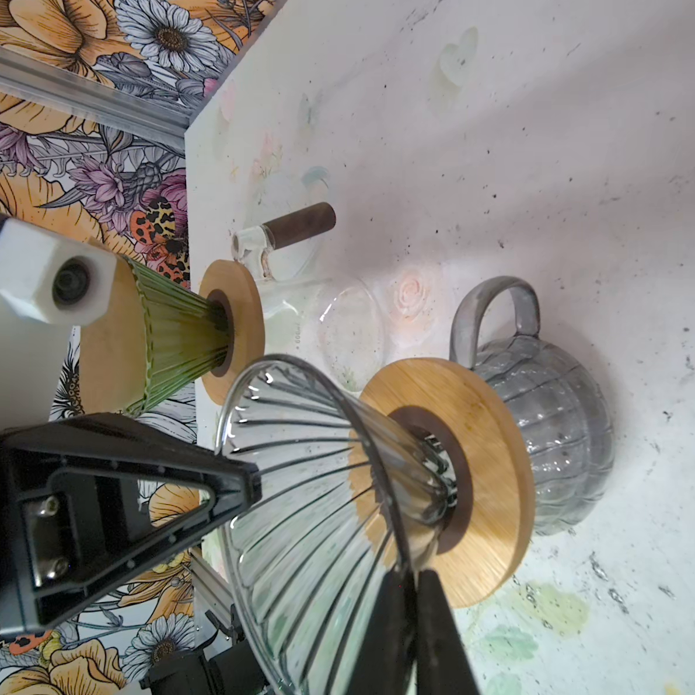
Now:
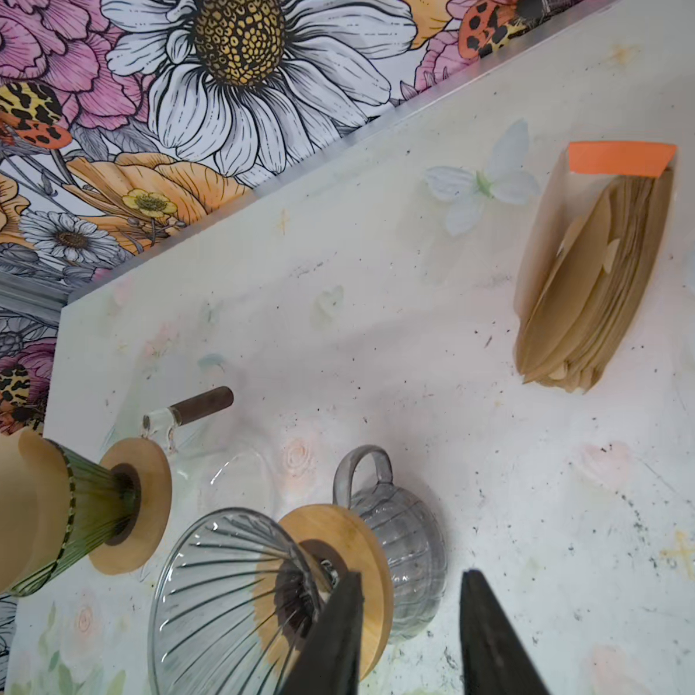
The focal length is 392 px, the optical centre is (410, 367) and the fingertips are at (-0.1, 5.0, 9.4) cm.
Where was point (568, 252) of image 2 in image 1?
out of view
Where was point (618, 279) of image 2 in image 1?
out of view
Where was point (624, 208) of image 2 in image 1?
out of view
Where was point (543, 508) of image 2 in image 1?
out of view
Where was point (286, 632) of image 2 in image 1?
[384, 512]
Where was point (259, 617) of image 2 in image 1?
[355, 487]
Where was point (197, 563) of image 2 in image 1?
[260, 420]
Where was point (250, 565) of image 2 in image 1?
[328, 430]
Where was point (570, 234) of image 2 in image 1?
out of view
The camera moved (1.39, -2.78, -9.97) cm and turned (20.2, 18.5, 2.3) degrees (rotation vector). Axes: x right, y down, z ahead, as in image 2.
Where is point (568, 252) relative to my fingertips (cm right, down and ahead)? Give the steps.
In image 1: out of view, so can't triangulate
Depth ≈ 23.4 cm
Right of the camera ≈ 9.4 cm
Down from the camera ≈ -6.4 cm
Offset = (right, down, depth) − fingertips = (9.4, -6.4, 23.4) − (-0.1, 5.0, 9.4) = (9.5, -11.4, 14.0) cm
Between the fingers? no
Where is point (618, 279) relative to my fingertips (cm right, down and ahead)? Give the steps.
In image 1: out of view, so can't triangulate
Depth ≈ 22.5 cm
Right of the camera ≈ 11.9 cm
Down from the camera ≈ -4.8 cm
Offset = (right, down, depth) − fingertips = (11.9, -4.8, 22.5) − (-0.1, 5.0, 9.4) = (12.0, -9.8, 13.1) cm
Between the fingers? no
